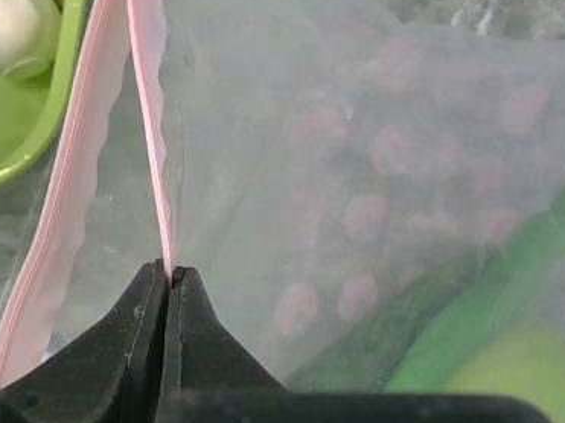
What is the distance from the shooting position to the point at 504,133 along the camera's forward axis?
39.0 centimetres

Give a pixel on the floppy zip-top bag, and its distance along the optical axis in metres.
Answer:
(450, 105), 0.390 metres

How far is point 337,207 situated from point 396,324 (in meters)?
0.073

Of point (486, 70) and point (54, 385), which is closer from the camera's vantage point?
point (54, 385)

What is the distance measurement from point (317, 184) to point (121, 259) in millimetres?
120

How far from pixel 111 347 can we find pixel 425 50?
1.102 ft

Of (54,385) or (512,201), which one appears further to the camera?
(512,201)

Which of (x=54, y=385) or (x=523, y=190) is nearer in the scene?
(x=54, y=385)

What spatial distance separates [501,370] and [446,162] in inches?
4.65

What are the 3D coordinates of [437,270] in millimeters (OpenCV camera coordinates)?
(86, 33, 386)

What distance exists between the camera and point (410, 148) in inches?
15.28

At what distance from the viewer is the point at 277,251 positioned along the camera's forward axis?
37.9 cm

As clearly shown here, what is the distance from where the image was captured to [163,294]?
0.120m

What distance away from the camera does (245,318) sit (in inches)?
14.74

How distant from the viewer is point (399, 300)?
15.08 inches

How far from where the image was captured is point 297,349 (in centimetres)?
37.6

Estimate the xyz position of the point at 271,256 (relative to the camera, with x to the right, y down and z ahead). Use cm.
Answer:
(-0.7, 2.5, 37.9)

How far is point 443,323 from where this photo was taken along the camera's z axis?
38.2 centimetres
